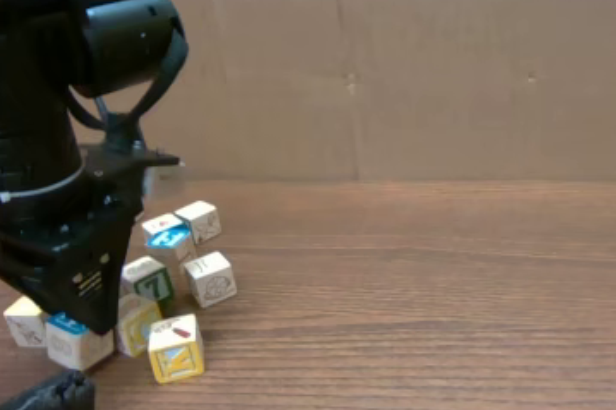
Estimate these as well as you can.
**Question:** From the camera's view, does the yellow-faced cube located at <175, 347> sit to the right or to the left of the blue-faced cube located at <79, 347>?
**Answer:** Right

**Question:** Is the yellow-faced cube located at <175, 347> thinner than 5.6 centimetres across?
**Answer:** Yes

